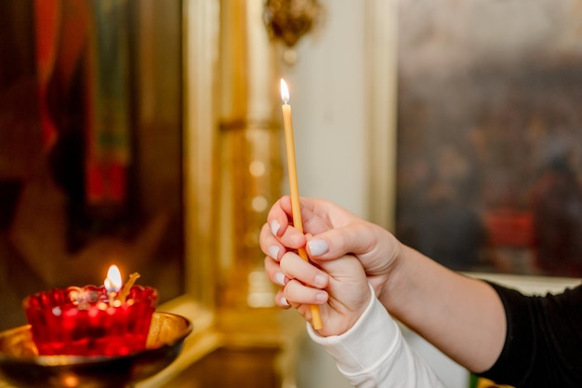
Which would the camera see as farther away: the red votive holder at [90, 320] or the point at [112, 74]?
the point at [112, 74]
Depth reading at the point at [121, 108] (m)?
1.041 meters
Let me check the distance from the point at [121, 108] to the red votive holder at [90, 320]. Report lengths in m.
0.525 meters
Estimate the distance that separates the white shirt cuff at [362, 340] and the point at [112, 74]. Report lengths in m.
0.443 meters
How far into the scene is the white shirt cuff at [362, 340], counting from the camera (m)?
0.810 meters
